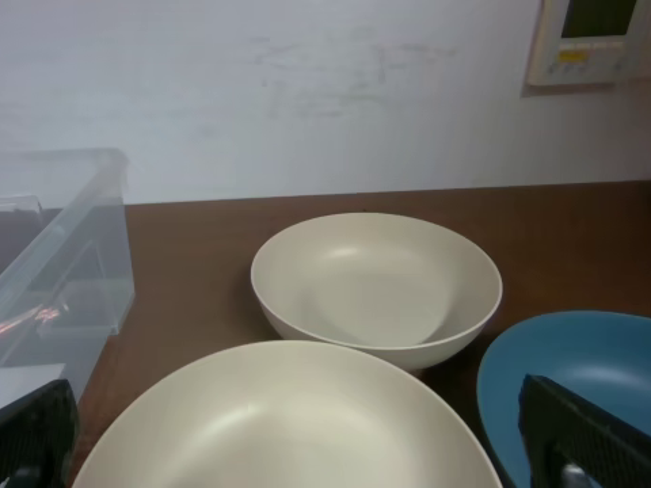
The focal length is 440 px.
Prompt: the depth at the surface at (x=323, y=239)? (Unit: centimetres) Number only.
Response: 44.8

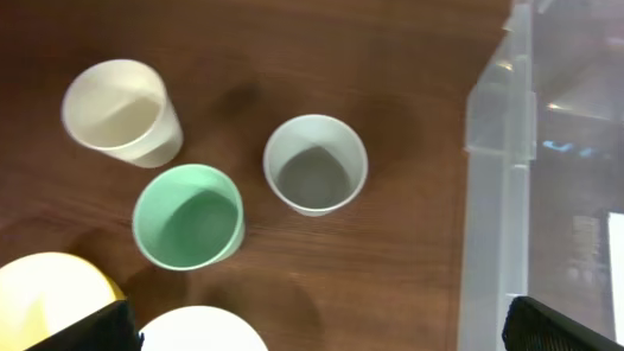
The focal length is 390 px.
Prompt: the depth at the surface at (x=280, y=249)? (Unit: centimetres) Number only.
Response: 35.8

